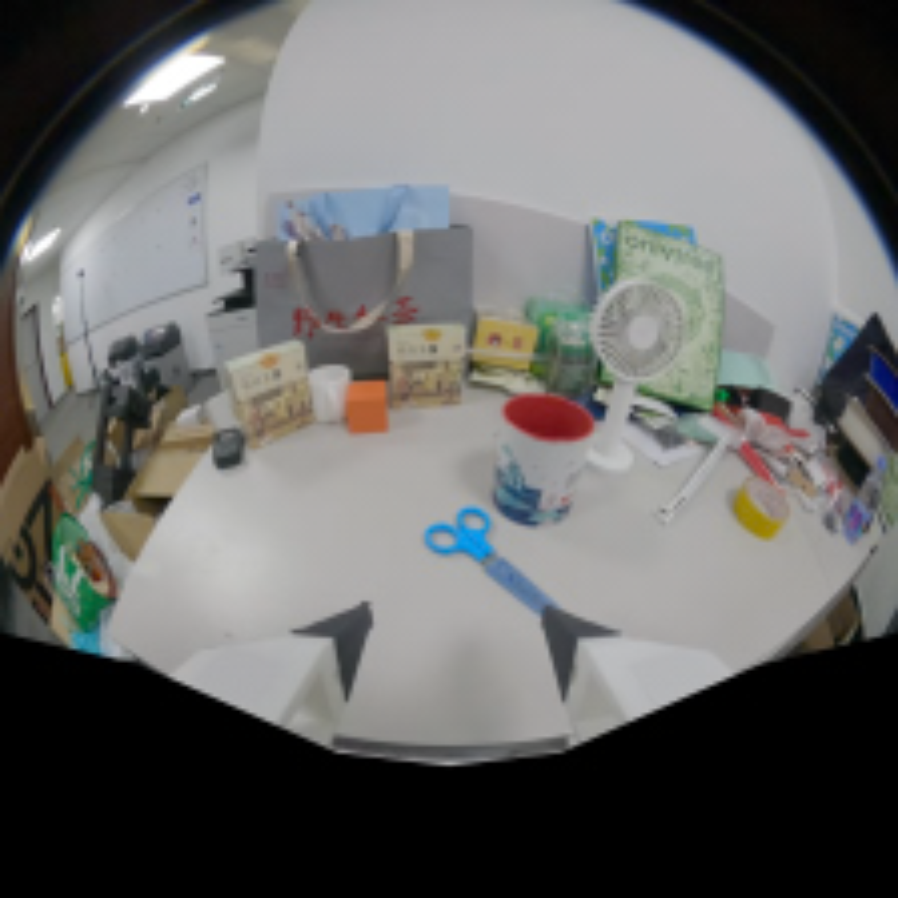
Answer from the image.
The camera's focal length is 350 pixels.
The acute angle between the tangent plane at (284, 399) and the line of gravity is 3 deg.
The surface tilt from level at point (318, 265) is 84 deg.
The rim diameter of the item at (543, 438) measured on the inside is 8 centimeters.
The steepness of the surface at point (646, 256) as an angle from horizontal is 67 deg.
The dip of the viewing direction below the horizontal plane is 35 deg.
